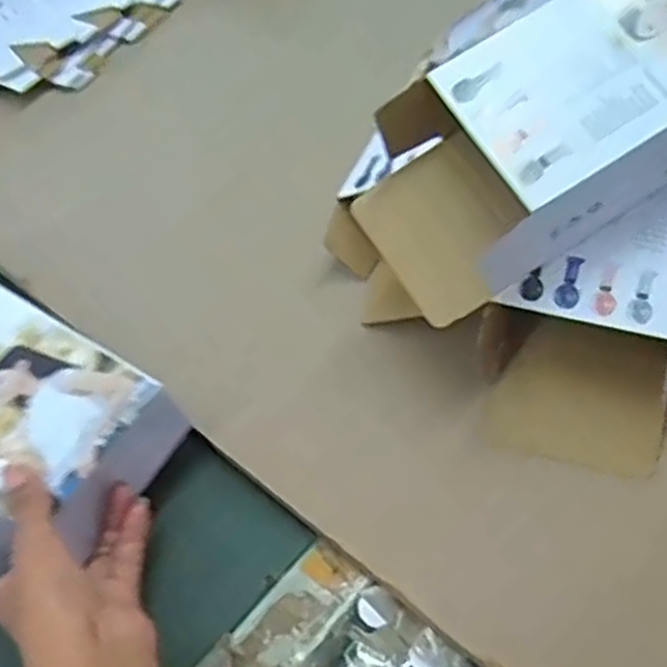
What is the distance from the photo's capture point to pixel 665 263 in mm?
403

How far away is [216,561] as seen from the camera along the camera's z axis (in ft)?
1.46

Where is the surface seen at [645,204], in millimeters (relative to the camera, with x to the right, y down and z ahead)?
(170, -70, 416)

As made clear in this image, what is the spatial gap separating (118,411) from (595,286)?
259mm

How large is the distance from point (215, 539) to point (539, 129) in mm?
284

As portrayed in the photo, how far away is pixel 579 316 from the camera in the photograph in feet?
1.34

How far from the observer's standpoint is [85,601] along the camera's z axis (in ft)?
1.16

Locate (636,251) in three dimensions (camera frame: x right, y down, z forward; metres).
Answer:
(0.162, -0.044, 0.409)

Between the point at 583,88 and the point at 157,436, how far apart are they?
0.30 meters

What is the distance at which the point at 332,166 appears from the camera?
598mm

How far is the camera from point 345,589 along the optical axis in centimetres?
41.8

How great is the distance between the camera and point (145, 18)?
73.6 cm

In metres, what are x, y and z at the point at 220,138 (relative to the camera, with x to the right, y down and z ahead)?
(-0.085, -0.150, 0.616)

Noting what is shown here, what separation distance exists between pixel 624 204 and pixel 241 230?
0.30m

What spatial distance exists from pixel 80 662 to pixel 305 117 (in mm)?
415

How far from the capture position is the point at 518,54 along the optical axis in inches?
15.57

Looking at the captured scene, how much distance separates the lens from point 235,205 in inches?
24.11
